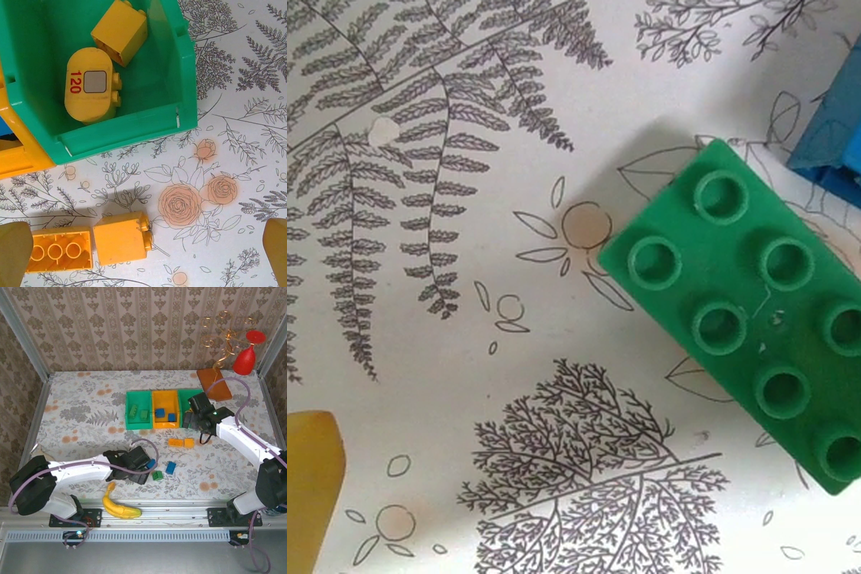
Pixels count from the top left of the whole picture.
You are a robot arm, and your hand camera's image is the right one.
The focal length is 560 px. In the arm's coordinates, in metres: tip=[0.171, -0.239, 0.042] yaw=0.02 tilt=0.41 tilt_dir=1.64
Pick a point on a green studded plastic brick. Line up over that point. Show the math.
Green studded plastic brick: pixel (773, 316)
Where the gripper would land: (618, 381)
Error right in the image ≈ 0.029 m
Error up in the image ≈ 0.017 m
Image right, in the arm's axes = (cos(yaw), sin(yaw)) = (cos(0.02), sin(0.02)) = (1.000, 0.020)
Image up, in the arm's axes = (-sin(yaw), cos(yaw)) = (-0.020, 1.000)
Move = error right × image right + error up × image up = 0.029 × (1.000, 0.020) + 0.017 × (-0.020, 1.000) = (0.029, 0.018) m
Goal = tip + move = (0.171, -0.239) + (0.029, 0.018) = (0.200, -0.221) m
Length of the move = √(0.029² + 0.018²) = 0.034 m
Lined up before the move (within 0.02 m)? 0.034 ≥ 0.02, so no
